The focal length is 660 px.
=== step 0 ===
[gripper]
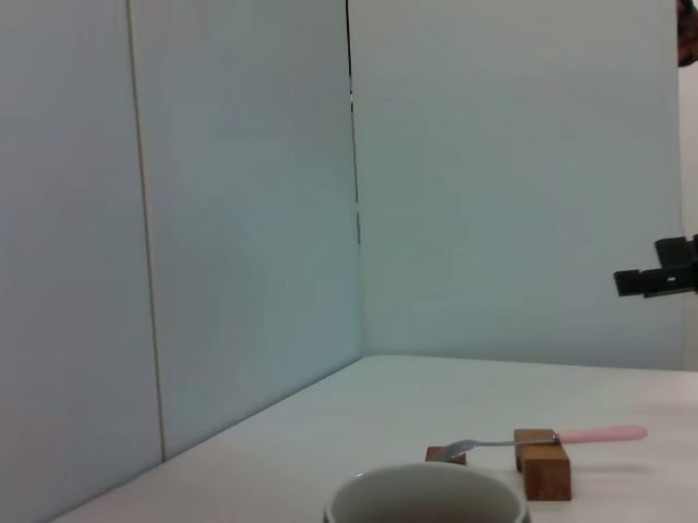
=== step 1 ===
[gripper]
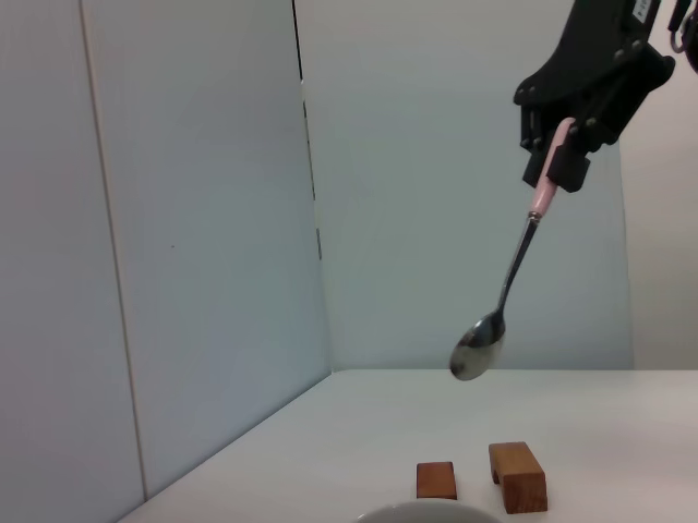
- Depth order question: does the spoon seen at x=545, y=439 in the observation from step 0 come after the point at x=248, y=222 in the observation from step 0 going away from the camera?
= no
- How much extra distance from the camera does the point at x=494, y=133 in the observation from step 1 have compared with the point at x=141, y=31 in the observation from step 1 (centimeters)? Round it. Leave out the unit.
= 24
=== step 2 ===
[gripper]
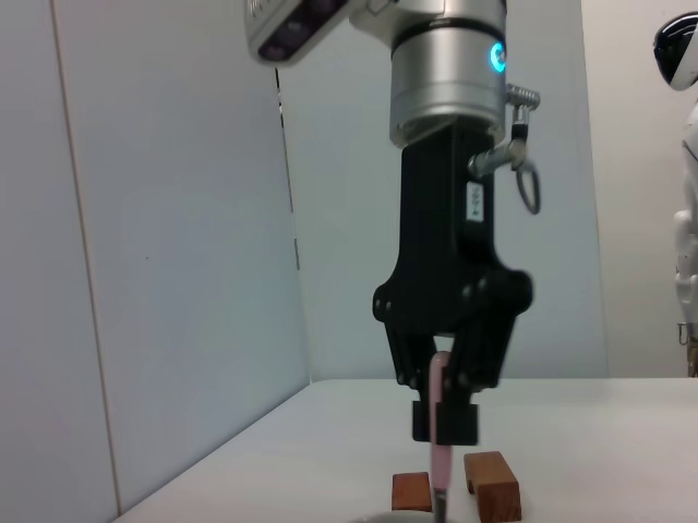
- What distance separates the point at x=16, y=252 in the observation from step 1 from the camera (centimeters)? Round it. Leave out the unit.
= 48
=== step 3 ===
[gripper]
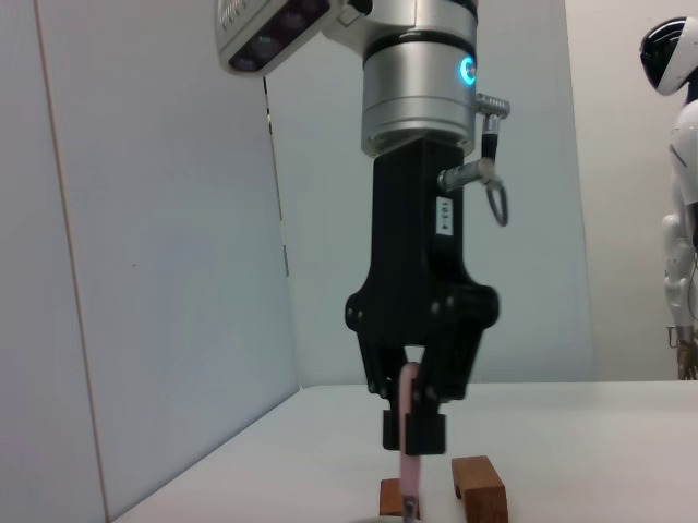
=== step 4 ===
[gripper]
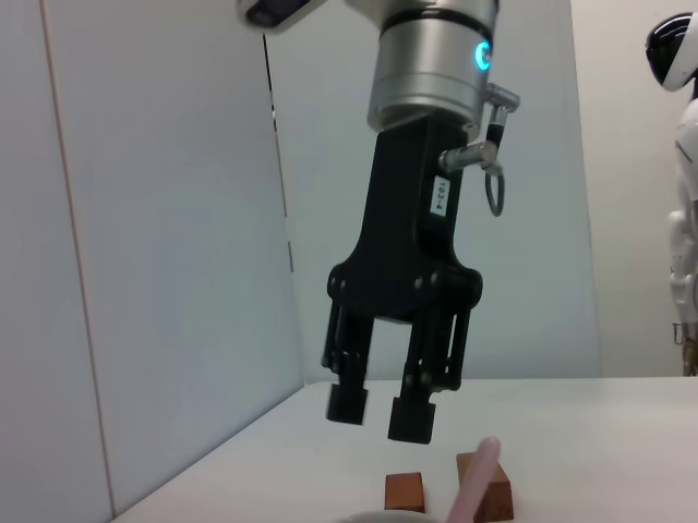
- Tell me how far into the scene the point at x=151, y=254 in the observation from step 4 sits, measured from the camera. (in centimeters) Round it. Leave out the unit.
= 65
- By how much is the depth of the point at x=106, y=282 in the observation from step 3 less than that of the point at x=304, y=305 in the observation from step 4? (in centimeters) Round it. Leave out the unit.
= 35
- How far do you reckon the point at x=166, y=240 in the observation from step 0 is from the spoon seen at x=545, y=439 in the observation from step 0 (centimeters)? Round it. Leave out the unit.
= 35
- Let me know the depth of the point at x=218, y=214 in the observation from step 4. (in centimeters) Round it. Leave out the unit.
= 77
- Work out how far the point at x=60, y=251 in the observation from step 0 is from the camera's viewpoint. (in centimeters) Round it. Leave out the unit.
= 49
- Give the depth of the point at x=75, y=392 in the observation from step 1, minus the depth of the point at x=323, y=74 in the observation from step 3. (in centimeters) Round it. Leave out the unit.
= -38
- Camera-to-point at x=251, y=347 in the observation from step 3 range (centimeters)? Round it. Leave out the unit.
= 83
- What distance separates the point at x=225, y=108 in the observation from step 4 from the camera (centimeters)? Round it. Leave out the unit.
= 80
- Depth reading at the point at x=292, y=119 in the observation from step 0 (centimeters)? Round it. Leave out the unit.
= 77
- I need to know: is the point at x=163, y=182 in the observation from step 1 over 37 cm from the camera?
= yes
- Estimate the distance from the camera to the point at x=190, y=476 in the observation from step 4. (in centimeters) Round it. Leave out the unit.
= 66
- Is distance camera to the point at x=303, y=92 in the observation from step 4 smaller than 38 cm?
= no
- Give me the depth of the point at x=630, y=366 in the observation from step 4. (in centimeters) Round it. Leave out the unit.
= 235
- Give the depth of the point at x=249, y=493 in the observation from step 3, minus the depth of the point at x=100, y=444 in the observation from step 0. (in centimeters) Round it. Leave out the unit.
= 8
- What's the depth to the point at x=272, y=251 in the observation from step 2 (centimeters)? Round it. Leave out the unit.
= 87
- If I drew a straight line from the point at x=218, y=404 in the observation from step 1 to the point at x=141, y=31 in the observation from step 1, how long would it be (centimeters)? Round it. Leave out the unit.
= 37
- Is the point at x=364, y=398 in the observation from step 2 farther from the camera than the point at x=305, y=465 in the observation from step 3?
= yes
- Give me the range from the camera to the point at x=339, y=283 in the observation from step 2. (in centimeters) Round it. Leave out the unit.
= 93
